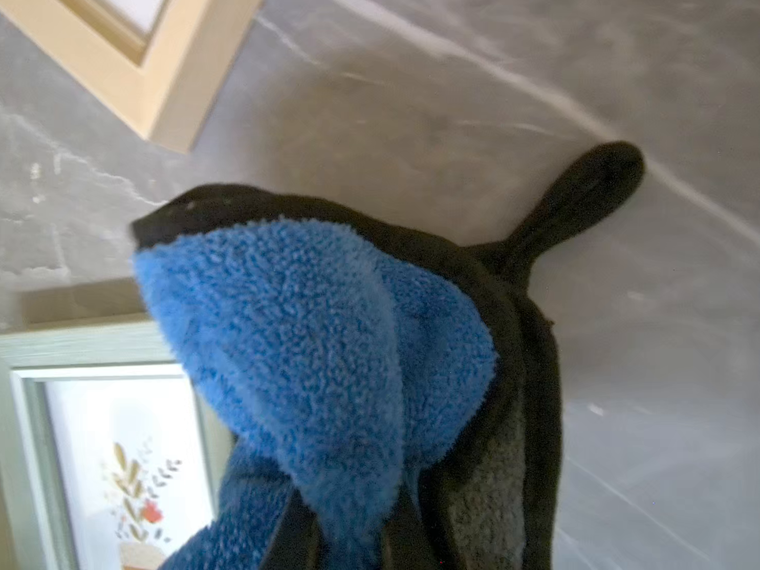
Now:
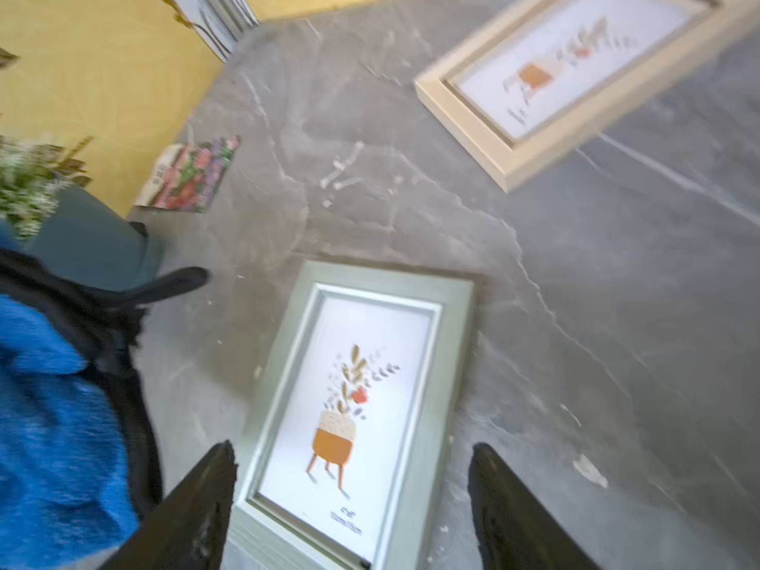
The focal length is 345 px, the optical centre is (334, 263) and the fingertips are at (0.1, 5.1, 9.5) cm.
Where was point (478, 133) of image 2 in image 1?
[73, 49]
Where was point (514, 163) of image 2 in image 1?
[152, 105]
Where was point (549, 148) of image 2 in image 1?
[196, 45]
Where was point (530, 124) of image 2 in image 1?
out of view
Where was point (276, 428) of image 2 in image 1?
out of view
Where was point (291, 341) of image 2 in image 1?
[25, 468]
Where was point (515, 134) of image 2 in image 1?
[144, 21]
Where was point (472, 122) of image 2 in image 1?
[60, 19]
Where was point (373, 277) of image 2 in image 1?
[84, 346]
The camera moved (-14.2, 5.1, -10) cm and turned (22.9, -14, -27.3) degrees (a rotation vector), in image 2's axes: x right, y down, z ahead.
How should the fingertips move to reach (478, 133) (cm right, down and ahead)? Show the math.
In image 1: (73, 49)
Lens distortion: small
Without the rotation = (73, 49) rotated by (-22.9, 14, 27.3) degrees = (279, 165)
Disparity in x = 279 − 478 = -199 px
Pixels from centre = 279 − 334 = -55 px
Depth = (focal length × move right − pixels from centre × move ahead) ÷ disparity = (345 × (-14.2) − (-55) × (-10)) ÷ (-199) = (-4899 − 550) ÷ (-199) = -5449 ÷ (-199) = 27.4 cm
Right of the camera ≈ 11.4 cm
Down from the camera ≈ -9.7 cm
Offset = (right, down, depth) − fingertips = (11.4, -9.7, 27.4) − (0.1, 5.1, 9.5) = (11.3, -14.8, 17.9) cm
Is that point where the fingertips would close? no
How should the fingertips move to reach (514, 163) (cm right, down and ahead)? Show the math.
In image 1: (152, 105)
Lens distortion: small
Without the rotation = (152, 105) rotated by (-22.9, 14, 27.3) degrees = (307, 219)
Disparity in x = 307 − 514 = -207 px
Pixels from centre = 307 − 334 = -27 px
Depth = (focal length × move right − pixels from centre × move ahead) ÷ disparity = (345 × (-14.2) − (-27) × (-10)) ÷ (-207) = (-4899 − 270) ÷ (-207) = -5169 ÷ (-207) = 25.0 cm
Right of the camera ≈ 13.1 cm
Down from the camera ≈ -6.7 cm
Offset = (right, down, depth) − fingertips = (13.1, -6.7, 25.0) − (0.1, 5.1, 9.5) = (13.0, -11.8, 15.5) cm
Is that point where the fingertips would close? no
